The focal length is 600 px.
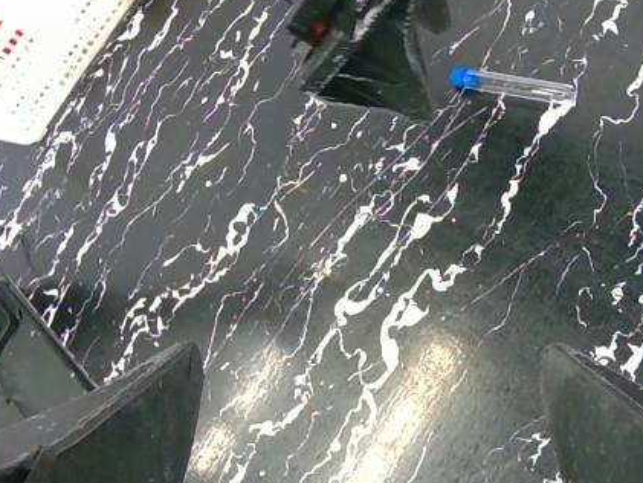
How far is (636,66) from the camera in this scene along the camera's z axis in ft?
1.181

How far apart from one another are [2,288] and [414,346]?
46.2 centimetres

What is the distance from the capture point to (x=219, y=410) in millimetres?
442

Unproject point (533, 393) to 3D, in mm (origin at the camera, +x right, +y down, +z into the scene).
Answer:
(121, 86, 326)

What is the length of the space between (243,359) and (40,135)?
0.414 m

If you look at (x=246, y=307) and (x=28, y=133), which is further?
(x=28, y=133)

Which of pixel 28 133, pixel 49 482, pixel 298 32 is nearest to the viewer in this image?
pixel 49 482

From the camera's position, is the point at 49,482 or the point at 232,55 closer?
the point at 49,482

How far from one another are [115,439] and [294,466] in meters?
0.314

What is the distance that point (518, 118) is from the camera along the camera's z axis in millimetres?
391

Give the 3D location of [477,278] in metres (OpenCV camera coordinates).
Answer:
(0.098, 0.024, 0.369)

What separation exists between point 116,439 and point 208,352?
37.1 cm

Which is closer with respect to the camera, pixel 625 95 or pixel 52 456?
pixel 52 456

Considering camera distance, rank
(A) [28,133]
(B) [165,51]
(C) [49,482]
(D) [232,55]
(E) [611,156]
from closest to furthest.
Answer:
(C) [49,482], (E) [611,156], (D) [232,55], (B) [165,51], (A) [28,133]

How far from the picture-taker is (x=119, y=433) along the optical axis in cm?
10.3

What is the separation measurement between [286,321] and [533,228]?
186 mm

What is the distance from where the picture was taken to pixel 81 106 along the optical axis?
0.679 m

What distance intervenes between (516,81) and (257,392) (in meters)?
0.281

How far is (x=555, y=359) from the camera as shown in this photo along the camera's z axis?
134 millimetres

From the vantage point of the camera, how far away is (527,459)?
1.035 feet

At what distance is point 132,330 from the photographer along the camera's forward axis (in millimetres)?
519

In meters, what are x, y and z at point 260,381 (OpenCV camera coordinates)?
(-0.043, 0.101, 0.431)

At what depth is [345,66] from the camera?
1.023 ft
